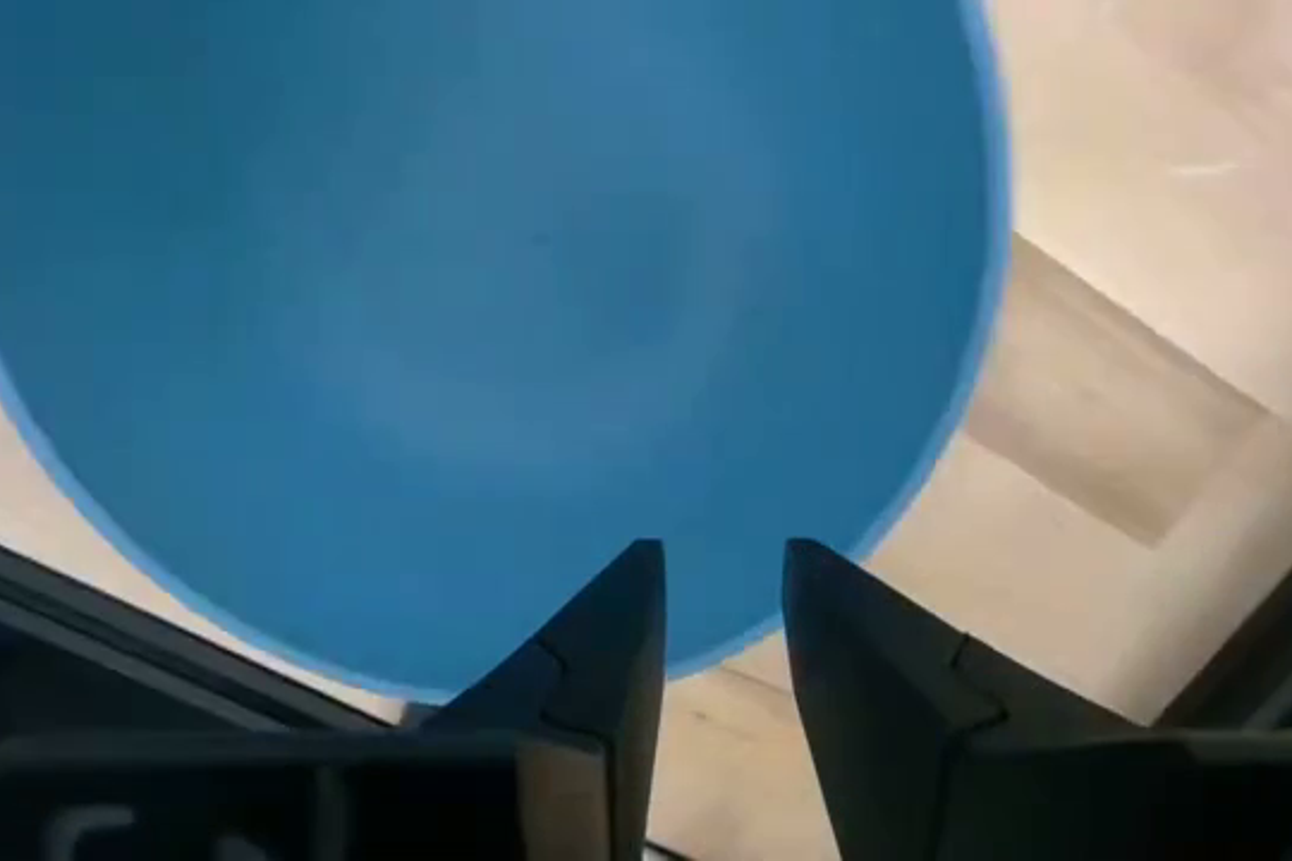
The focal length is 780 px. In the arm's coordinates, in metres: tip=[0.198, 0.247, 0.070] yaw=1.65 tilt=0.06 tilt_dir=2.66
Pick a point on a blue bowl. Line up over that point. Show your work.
Blue bowl: at (465, 285)
Spot straight below the gripper: (704, 436)
Error right in the image: about -0.052 m
Error up in the image: about 0.029 m
Image right, in the arm's axes = (cos(yaw), sin(yaw)) = (cos(1.65), sin(1.65)) = (-0.079, 0.997)
Image up, in the arm's axes = (-sin(yaw), cos(yaw)) = (-0.997, -0.079)
Move = error right * image right + error up * image up = -0.052 * (-0.079, 0.997) + 0.029 * (-0.997, -0.079) = (-0.025, -0.054) m
Target = tip + move = (0.198, 0.247) + (-0.025, -0.054) = (0.173, 0.193) m
Distance to move = sqrt((-0.025)^2 + (-0.054)^2) = 0.060 m
Lined up already (within 0.02 m)? 0.060 >= 0.02, so no
